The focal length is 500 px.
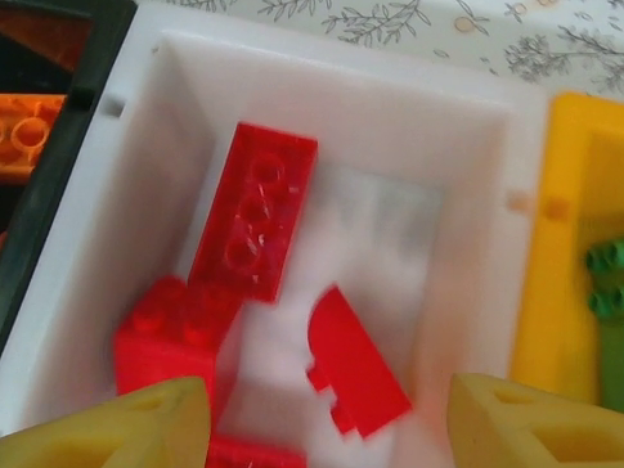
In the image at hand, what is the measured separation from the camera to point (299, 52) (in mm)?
142

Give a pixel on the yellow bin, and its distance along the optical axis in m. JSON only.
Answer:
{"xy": [551, 248], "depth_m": 0.125}

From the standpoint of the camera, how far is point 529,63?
22.1cm

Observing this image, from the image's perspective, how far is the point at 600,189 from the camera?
0.164 meters

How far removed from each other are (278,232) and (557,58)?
0.500 ft

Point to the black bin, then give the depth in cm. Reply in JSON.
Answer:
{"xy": [50, 210], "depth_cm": 13.1}

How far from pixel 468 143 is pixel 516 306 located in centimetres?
5.8

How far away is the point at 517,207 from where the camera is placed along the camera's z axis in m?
0.128

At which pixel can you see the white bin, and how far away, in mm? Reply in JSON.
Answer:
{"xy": [474, 223], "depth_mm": 147}

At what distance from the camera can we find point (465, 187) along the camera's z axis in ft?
0.564

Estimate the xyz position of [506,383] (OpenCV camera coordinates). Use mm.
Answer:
(33, 25, 85)

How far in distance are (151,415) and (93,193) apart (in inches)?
3.00

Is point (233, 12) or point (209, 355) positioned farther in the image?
point (233, 12)

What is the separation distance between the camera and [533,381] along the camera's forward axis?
0.119 metres

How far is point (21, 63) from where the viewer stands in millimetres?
187

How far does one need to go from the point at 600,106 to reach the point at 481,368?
3.07 inches

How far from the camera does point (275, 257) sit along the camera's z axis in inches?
7.00

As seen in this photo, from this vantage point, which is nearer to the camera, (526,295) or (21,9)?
(526,295)

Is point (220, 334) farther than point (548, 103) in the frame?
Yes

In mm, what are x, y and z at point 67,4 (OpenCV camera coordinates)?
(-71, -67, 143)

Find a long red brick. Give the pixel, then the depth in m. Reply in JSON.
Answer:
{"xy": [257, 212], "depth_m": 0.182}
